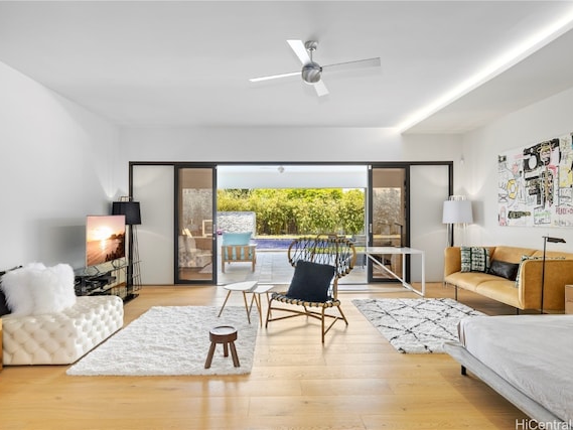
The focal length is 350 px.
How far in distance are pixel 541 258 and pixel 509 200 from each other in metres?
1.21

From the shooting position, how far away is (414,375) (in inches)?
111

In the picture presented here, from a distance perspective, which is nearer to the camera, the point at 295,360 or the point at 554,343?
the point at 554,343

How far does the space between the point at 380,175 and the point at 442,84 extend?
2396mm

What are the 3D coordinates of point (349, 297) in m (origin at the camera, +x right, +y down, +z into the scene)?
(0.97, 1.27, 5.40)

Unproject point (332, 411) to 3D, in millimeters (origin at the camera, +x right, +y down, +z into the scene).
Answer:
(300, 1276, 2284)

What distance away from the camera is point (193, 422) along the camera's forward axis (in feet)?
7.05

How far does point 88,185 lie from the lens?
515cm

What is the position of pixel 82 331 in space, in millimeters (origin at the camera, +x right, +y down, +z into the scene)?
(-1835, 1048, 3084)

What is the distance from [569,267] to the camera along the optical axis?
3.61 metres

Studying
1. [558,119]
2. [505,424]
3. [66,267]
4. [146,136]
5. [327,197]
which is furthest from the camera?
[327,197]

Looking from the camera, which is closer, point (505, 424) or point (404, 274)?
point (505, 424)

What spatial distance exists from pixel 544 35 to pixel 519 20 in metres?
0.42

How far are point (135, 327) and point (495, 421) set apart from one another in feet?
11.2

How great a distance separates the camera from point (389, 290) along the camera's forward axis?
5.93 metres

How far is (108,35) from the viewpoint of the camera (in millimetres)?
2989

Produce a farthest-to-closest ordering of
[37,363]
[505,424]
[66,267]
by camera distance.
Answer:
[66,267] → [37,363] → [505,424]

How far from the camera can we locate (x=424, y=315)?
14.3ft

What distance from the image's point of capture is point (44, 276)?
3184 millimetres

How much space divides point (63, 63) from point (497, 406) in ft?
15.8

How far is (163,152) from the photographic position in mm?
6247

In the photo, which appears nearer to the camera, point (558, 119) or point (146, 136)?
point (558, 119)

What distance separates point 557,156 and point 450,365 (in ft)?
9.87
